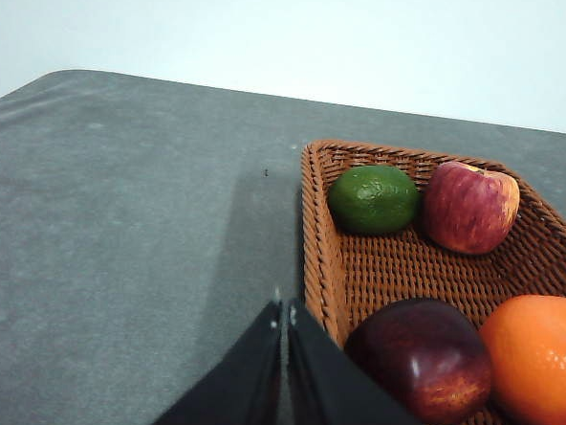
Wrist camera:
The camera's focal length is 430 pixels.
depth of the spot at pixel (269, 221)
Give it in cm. About 39.0 cm
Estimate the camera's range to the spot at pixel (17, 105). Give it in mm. About 548 mm
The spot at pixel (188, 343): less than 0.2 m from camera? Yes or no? No
